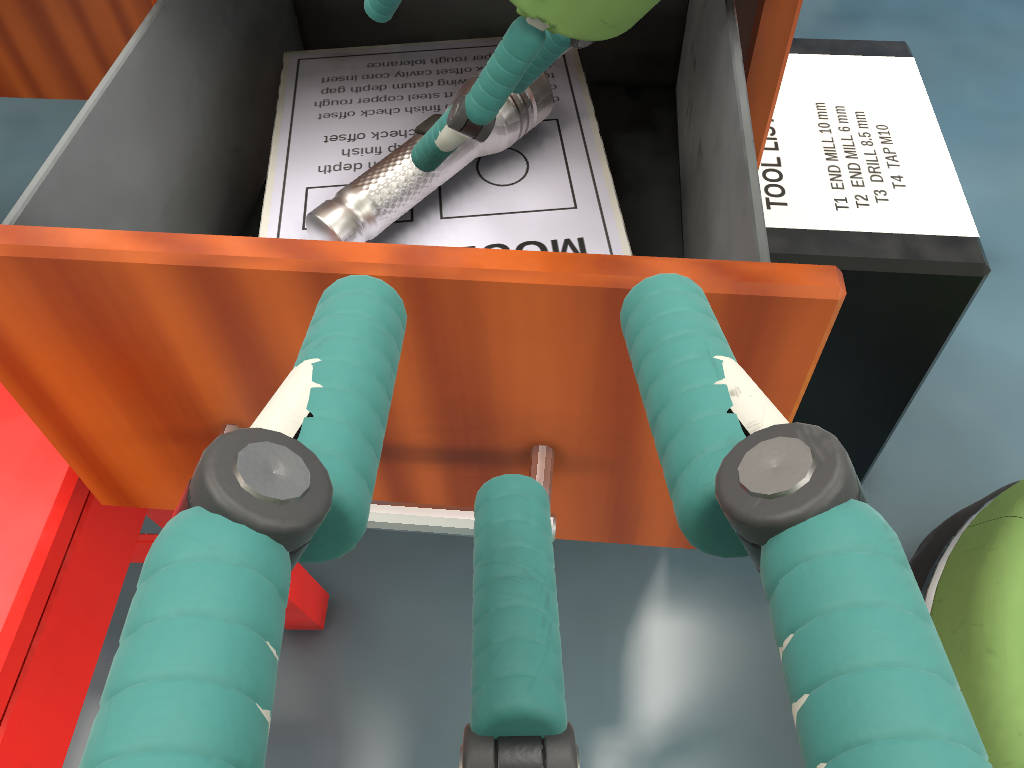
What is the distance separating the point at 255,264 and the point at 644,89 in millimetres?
451

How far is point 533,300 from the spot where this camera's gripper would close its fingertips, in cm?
16.5

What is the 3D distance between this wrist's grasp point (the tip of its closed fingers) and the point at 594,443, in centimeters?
23.1

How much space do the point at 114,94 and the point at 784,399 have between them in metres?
0.34

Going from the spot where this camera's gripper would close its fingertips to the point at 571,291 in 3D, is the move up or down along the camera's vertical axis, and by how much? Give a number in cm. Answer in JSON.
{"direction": "up", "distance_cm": 3.8}

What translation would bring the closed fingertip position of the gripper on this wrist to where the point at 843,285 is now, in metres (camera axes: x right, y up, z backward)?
(0.111, 0.039, -0.150)

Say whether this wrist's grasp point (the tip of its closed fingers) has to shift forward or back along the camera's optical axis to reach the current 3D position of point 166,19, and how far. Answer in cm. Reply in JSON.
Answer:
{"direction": "forward", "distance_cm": 31.6}

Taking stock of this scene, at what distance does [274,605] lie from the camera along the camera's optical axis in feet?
0.25

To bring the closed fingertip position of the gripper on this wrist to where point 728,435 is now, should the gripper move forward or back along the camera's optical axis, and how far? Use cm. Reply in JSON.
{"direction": "back", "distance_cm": 3.5}

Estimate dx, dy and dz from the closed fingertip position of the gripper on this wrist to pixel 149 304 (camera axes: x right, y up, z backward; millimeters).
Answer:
(-137, 36, -182)

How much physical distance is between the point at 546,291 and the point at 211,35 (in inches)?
13.29

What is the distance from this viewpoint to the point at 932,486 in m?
0.98

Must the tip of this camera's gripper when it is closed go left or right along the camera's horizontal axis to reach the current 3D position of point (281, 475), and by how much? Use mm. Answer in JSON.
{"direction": "left", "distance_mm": 24}

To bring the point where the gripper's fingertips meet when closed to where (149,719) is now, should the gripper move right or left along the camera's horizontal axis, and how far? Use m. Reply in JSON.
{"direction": "left", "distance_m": 0.028}

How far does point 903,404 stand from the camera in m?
0.83

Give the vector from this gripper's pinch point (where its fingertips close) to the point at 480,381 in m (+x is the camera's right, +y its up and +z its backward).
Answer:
(-0.013, 0.007, -0.201)

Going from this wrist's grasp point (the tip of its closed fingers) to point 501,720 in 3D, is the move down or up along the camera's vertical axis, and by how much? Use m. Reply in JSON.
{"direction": "down", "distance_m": 0.040}

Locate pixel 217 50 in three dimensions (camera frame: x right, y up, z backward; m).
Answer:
(-0.180, 0.204, -0.509)

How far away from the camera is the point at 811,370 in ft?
1.01

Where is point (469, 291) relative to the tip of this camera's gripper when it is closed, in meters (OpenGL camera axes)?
(-0.015, 0.038, -0.160)
